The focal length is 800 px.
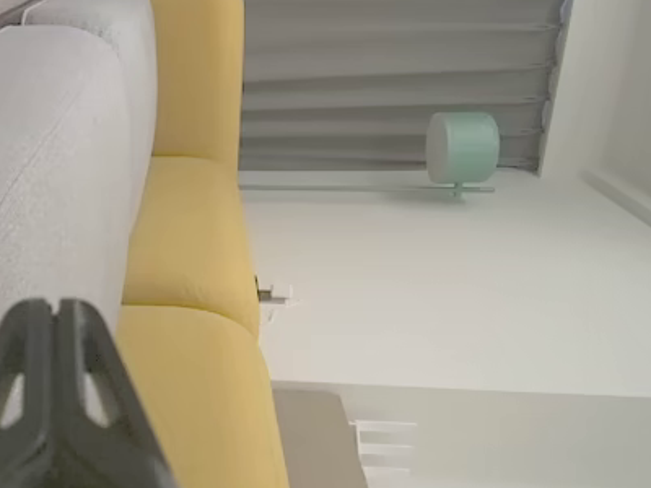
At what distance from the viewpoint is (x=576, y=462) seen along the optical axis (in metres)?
2.33

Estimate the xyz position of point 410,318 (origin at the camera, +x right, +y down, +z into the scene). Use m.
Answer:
(0.236, 0.221, 2.563)

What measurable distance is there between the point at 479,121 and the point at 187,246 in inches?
68.89

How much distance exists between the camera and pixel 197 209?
7.765 ft

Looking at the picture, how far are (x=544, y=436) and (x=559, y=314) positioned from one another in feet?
1.68

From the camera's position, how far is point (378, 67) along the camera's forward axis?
3876 millimetres

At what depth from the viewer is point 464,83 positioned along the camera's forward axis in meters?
3.98

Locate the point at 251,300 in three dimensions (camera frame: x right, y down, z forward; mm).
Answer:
(-174, 134, 1954)

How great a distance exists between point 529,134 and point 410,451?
2257 millimetres

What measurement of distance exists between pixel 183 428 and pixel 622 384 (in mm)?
1366

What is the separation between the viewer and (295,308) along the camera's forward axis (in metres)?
2.55

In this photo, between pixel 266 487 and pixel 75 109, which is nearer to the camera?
pixel 75 109

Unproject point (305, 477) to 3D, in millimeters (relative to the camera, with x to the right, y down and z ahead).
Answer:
(-43, 506, 1789)

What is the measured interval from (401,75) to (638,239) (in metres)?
1.19

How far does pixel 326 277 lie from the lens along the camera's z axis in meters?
2.79

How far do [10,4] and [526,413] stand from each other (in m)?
1.70

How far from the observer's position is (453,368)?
2298 millimetres

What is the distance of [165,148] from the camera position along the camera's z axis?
287.1 centimetres

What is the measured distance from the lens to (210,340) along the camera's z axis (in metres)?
1.66
